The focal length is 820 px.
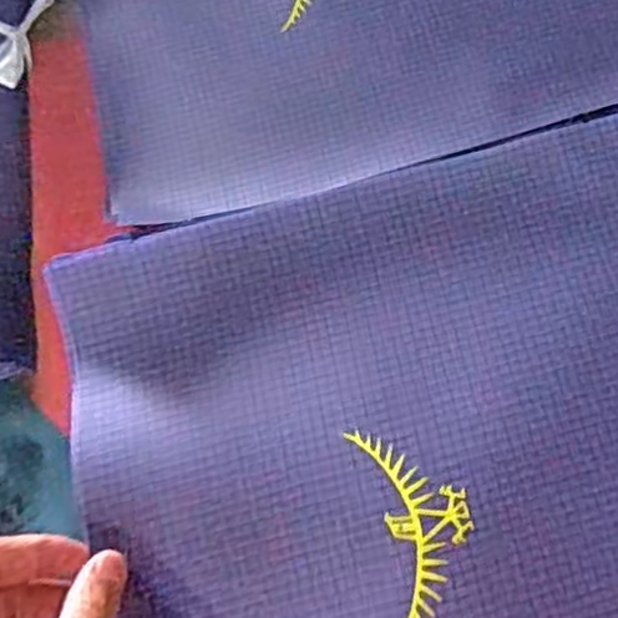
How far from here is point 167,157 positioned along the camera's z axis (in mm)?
478

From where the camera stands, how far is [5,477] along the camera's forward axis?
475mm

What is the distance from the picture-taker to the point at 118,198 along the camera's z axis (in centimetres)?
47.2

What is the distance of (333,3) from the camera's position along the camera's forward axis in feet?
1.614

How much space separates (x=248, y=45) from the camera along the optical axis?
0.496m

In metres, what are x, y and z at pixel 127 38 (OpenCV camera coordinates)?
(-0.106, -0.164, 0.496)

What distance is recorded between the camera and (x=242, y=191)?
1.531 ft

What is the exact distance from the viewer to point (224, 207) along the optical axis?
464 millimetres

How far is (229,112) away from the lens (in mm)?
486

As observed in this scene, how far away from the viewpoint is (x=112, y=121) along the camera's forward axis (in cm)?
48.7
